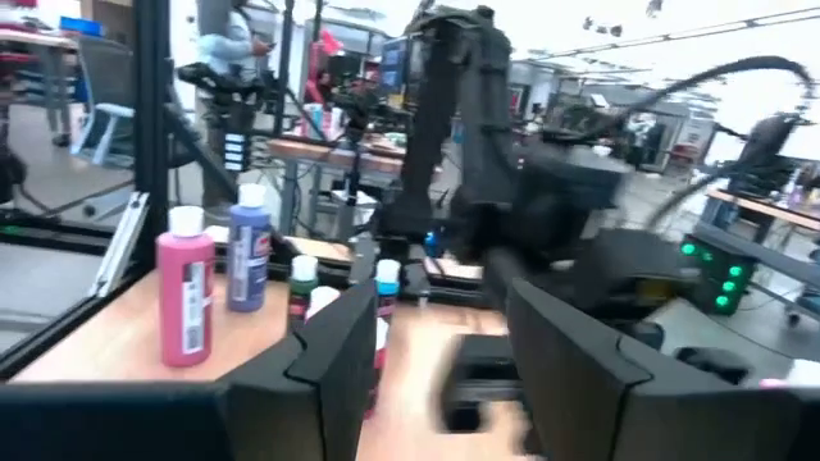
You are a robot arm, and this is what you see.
Operator: Would turning the camera right swing it toward or away from the pink bottle located at (186, 255)?
Robot: Away from
Operator: Suppose the picture is rotated 270 degrees clockwise. Is the pink bottle located at (186, 255) then in the top or bottom half?
Robot: Bottom
